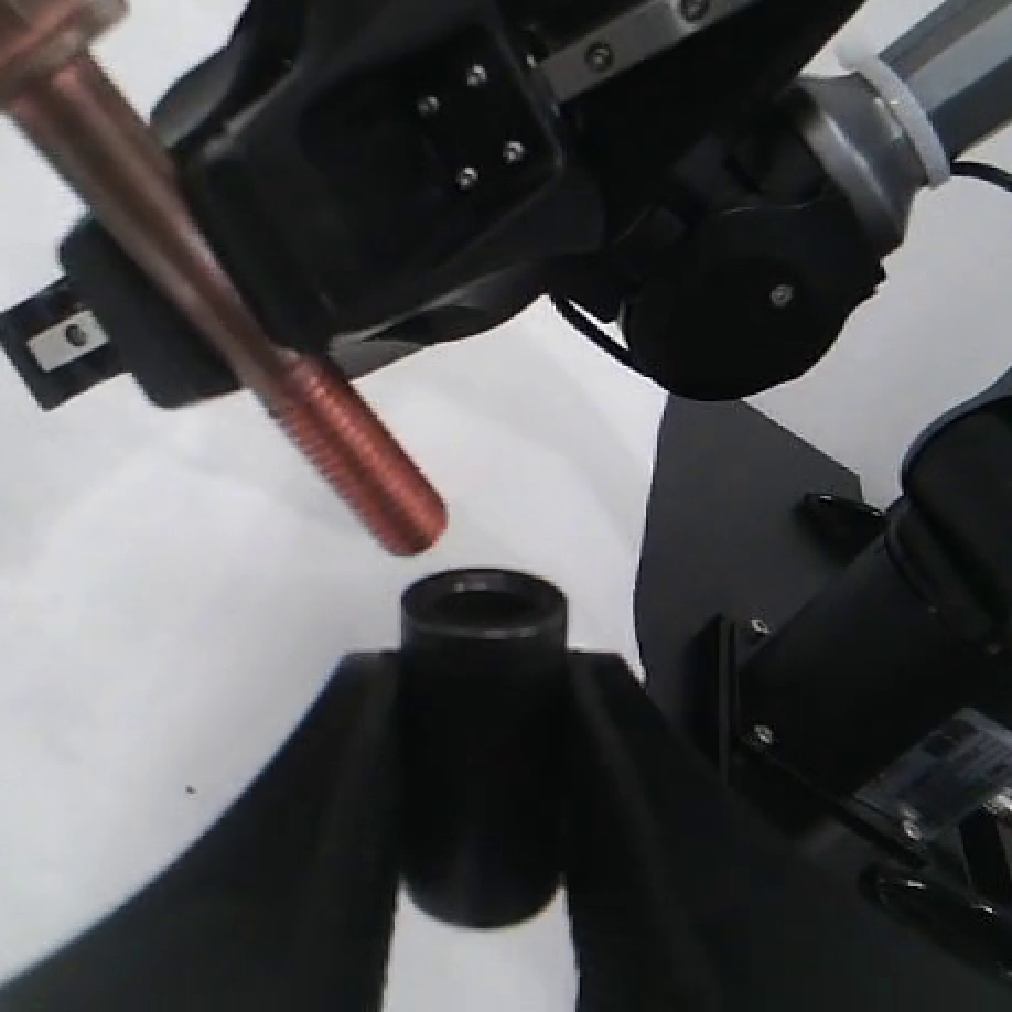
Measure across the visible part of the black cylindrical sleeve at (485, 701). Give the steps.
Physical span ≈ 3.5 cm
Edge pixels: (485, 569), (485, 929)
Apparent span = 929 - 569 = 360 px
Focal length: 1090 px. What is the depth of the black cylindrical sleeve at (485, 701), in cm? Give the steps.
Distance from the camera = focal length × physical span / apparent span = 1090 × 3.5 / 360 = 10.6 cm
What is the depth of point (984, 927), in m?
0.41
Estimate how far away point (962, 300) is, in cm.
67.5
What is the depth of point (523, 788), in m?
0.11
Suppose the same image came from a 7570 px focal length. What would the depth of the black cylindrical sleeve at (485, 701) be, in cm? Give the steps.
Distance from the camera = focal length × physical span / apparent span = 7570 × 3.5 / 360 = 73.6 cm
